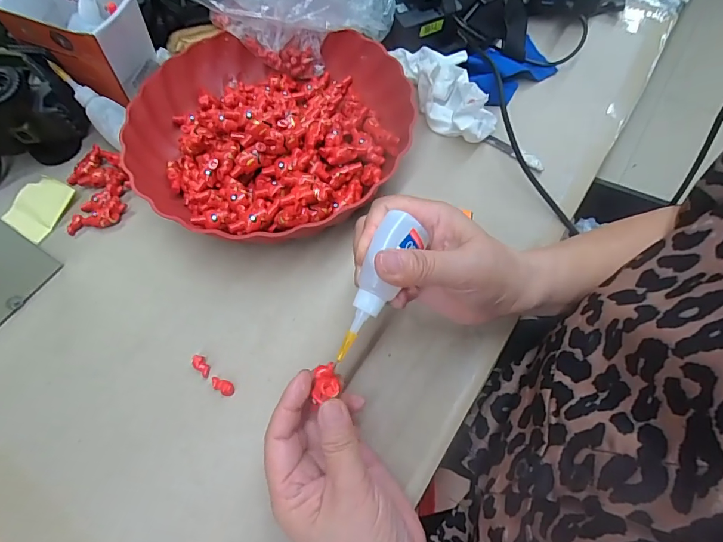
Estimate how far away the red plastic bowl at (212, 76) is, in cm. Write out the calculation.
Edge pixels: (121, 137), (411, 137)
Physical size ≈ 25.7 cm
Apparent size = 411 - 121 = 290 px
Focal length ≈ 420 px
Distance = focal length × physical size / apparent size = 420 × 25.7 / 290 = 37.2 cm
